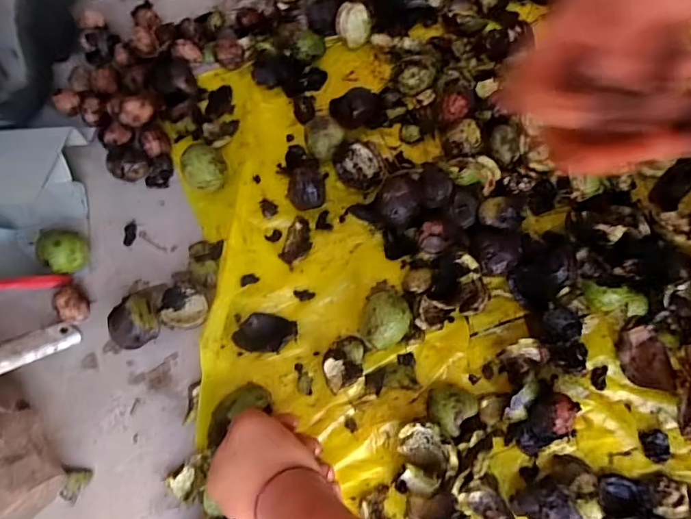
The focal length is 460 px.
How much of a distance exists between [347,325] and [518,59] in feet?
1.098

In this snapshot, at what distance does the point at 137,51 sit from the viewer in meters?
0.534

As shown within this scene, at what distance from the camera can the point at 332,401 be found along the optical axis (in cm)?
39.9

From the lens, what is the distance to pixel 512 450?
0.375 m

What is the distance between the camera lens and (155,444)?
0.397 metres

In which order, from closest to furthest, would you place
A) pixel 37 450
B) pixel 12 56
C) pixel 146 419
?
pixel 37 450
pixel 146 419
pixel 12 56

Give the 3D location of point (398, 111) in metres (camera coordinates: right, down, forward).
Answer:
(0.058, -0.162, 0.503)

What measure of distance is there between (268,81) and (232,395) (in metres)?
0.332

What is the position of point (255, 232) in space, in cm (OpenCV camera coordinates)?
(-9.0, -2.7, 46.1)

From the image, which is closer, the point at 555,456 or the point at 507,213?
the point at 555,456

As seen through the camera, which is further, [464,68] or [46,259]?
[464,68]

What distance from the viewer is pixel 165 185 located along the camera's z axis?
0.482 meters

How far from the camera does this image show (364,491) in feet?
1.222

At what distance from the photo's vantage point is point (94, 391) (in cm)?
41.6

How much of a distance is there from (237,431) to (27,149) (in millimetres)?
362

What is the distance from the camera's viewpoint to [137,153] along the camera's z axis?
1.554ft

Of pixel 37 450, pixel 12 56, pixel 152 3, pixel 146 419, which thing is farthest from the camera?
pixel 152 3

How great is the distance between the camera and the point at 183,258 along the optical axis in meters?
0.459

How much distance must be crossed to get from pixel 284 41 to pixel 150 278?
31.6 centimetres

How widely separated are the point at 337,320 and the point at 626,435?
0.256m

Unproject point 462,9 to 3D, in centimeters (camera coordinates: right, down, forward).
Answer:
(14.2, -30.2, 55.6)

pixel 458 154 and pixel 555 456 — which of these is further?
pixel 458 154

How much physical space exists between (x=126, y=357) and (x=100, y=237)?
129 mm
